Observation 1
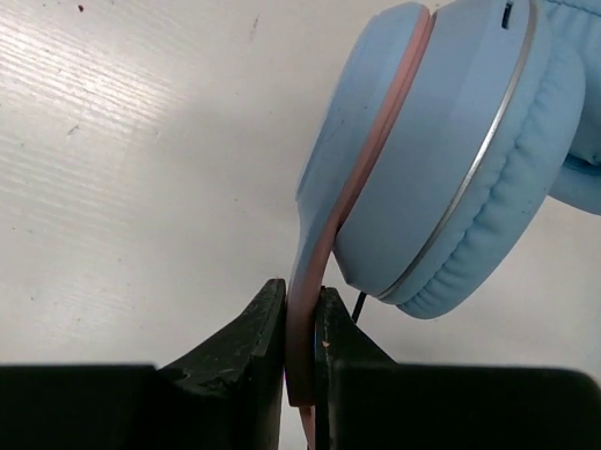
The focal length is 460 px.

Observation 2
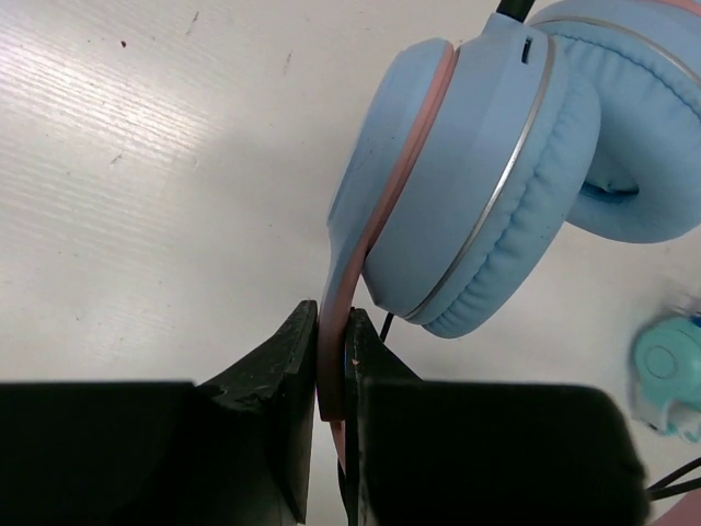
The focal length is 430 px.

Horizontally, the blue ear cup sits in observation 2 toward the right.
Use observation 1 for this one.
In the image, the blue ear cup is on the right.
